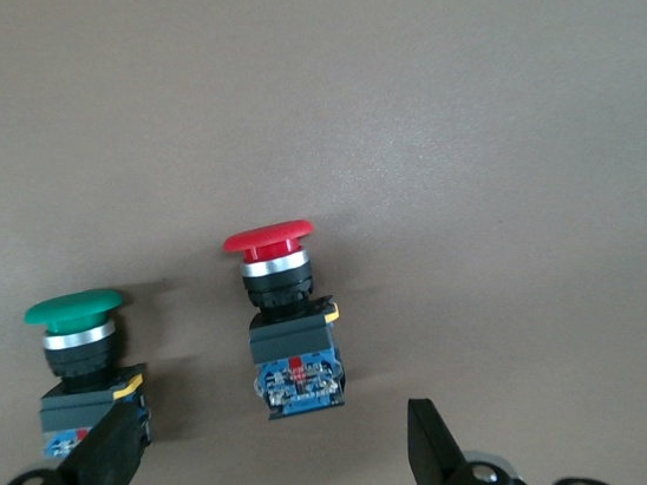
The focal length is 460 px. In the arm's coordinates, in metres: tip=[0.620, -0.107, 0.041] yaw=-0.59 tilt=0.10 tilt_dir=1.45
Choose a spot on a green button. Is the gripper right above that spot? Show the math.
Green button: at (84, 353)
Where the gripper would land: (280, 381)
Gap right in the picture ~ -0.084 m
Gap up in the picture ~ 0.012 m
Picture right, in the arm's axes = (cos(yaw), sin(yaw)) = (cos(-0.59), sin(-0.59)) = (0.831, -0.556)
Picture up, in the arm's axes = (-sin(yaw), cos(yaw)) = (0.556, 0.831)
Move = gap right * picture right + gap up * picture up = -0.084 * (0.831, -0.556) + 0.012 * (0.556, 0.831) = (-0.063, 0.057) m
Goal = tip + move = (0.620, -0.107) + (-0.063, 0.057) = (0.557, -0.050) m
Length of the move = sqrt((-0.063)**2 + 0.057**2) = 0.085 m
Lined up (within 0.02 m)? 0.085 >= 0.02, so no
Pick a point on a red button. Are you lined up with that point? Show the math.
Red button: at (283, 312)
Where the gripper would land: (280, 381)
Gap right in the picture ~ 0.001 m
Gap up in the picture ~ 0.029 m
Picture right, in the arm's axes = (cos(yaw), sin(yaw)) = (cos(-0.59), sin(-0.59)) = (0.831, -0.556)
Picture up, in the arm's axes = (-sin(yaw), cos(yaw)) = (0.556, 0.831)
Move = gap right * picture right + gap up * picture up = 0.001 * (0.831, -0.556) + 0.029 * (0.556, 0.831) = (0.017, 0.024) m
Goal = tip + move = (0.620, -0.107) + (0.017, 0.024) = (0.637, -0.083) m
Length of the move = sqrt(0.017**2 + 0.024**2) = 0.029 m
Lined up (within 0.02 m)? 0.029 >= 0.02, so no
